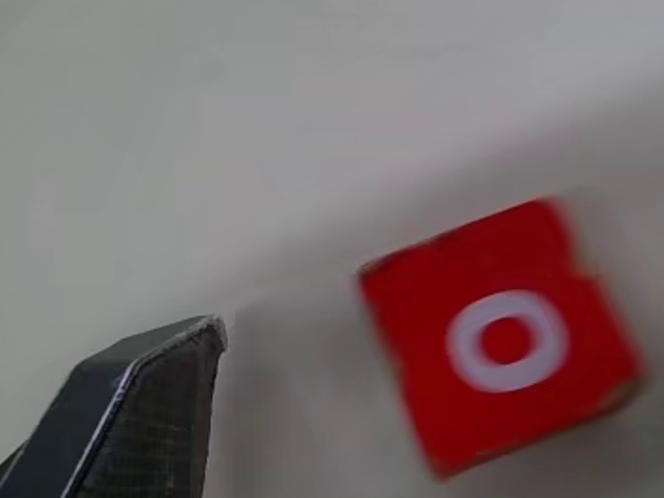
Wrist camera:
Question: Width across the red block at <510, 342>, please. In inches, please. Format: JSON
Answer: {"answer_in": 1.2}

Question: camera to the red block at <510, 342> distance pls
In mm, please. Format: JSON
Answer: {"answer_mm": 98}

